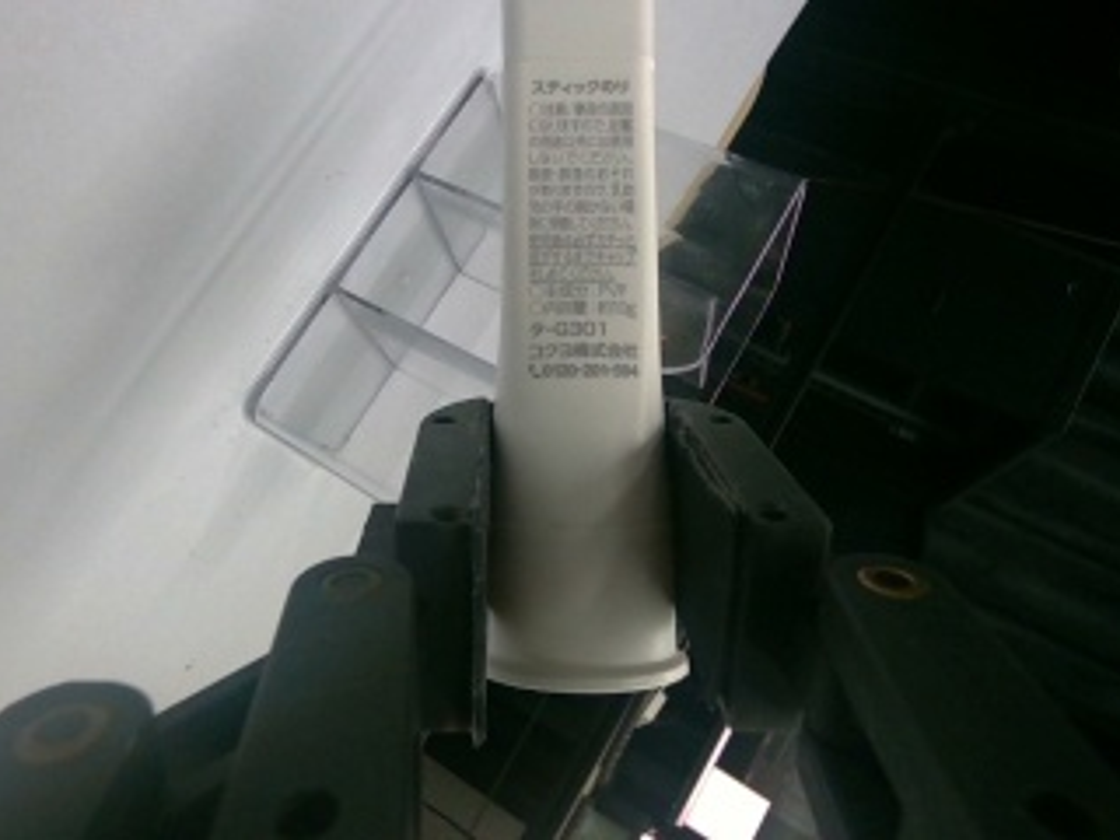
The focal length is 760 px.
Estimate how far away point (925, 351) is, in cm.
217.7
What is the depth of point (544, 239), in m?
0.09
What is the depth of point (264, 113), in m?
0.17
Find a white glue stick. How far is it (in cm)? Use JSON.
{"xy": [582, 635], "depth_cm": 8.6}
